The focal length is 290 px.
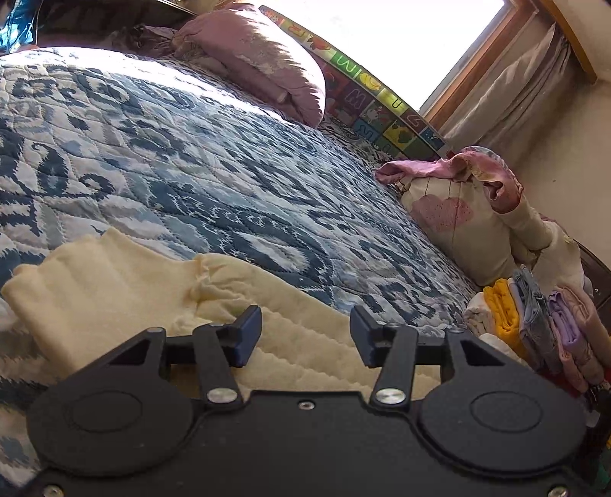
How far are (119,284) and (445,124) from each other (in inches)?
74.78

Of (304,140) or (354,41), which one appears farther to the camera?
(354,41)

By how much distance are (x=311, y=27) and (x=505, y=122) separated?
4.488ft

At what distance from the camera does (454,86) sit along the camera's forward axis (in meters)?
1.444

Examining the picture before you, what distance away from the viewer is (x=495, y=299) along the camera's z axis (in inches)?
21.93

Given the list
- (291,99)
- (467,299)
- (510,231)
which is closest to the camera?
(467,299)

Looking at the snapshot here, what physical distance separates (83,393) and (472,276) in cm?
109.0

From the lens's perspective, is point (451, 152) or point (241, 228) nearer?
point (241, 228)

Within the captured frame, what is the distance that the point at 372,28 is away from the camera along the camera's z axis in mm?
1321

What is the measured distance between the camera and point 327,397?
0.060 metres

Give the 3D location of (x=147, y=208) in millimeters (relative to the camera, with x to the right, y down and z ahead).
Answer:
(-138, -33, 218)

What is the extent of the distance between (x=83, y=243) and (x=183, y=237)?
3.50 inches

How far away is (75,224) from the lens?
0.501 feet

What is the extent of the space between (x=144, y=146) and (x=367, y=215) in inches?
19.22

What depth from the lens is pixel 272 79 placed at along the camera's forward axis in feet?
3.050

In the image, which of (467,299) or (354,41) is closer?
(467,299)

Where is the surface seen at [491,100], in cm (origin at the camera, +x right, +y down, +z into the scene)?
(116.3, -92.1, 133.8)

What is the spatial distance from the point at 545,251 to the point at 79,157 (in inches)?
52.81

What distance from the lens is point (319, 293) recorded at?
280 mm

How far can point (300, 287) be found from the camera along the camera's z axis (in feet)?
0.875

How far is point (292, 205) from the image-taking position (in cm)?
40.8

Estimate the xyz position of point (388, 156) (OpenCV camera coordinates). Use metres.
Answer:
(0.502, -0.556, 1.652)

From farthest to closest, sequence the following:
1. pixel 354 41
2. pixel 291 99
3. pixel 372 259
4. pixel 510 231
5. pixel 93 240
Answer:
1. pixel 354 41
2. pixel 291 99
3. pixel 510 231
4. pixel 372 259
5. pixel 93 240
